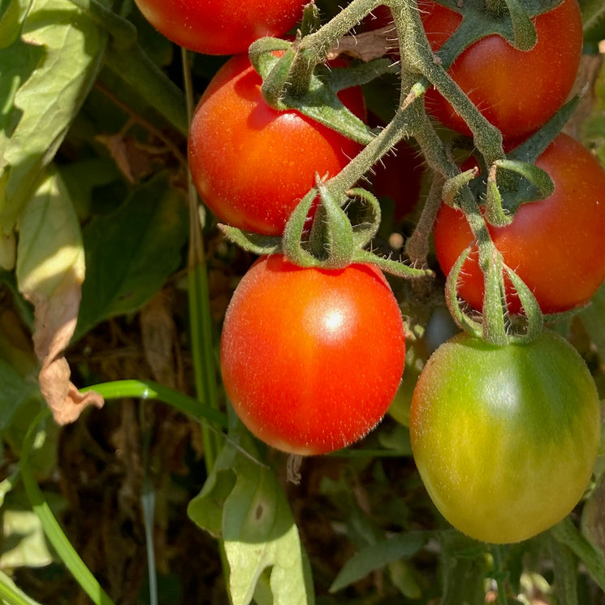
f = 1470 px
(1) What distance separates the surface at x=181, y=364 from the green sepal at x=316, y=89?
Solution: The distance of the surface at x=181, y=364 from the green sepal at x=316, y=89 is about 0.137 m.
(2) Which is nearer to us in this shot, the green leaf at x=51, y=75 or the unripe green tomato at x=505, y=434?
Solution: Looking at the green leaf at x=51, y=75 and the unripe green tomato at x=505, y=434, what sits nearer the lens is the unripe green tomato.
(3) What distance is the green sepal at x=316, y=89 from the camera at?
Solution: The green sepal at x=316, y=89 appears at a camera distance of 0.269 m.
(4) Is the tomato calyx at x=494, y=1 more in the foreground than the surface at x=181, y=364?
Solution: yes
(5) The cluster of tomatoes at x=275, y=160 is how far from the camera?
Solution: Seen from the camera, the cluster of tomatoes at x=275, y=160 lies at a depth of 0.266 m.
